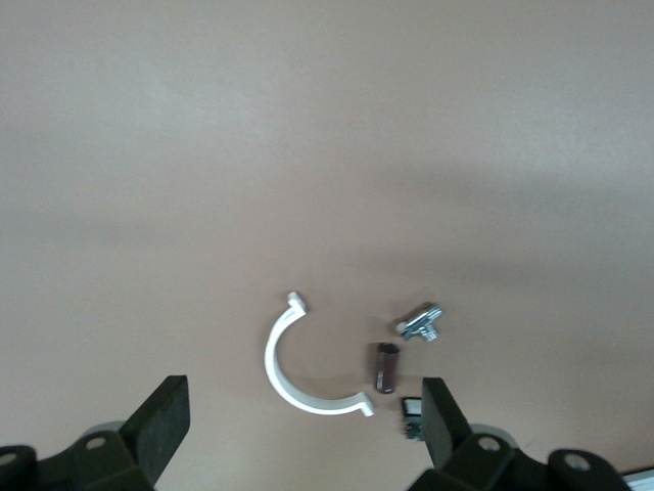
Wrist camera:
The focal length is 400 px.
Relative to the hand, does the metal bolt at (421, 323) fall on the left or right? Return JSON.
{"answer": "right"}

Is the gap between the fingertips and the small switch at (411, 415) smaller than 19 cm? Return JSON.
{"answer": false}

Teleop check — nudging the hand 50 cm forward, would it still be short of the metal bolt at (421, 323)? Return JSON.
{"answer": false}

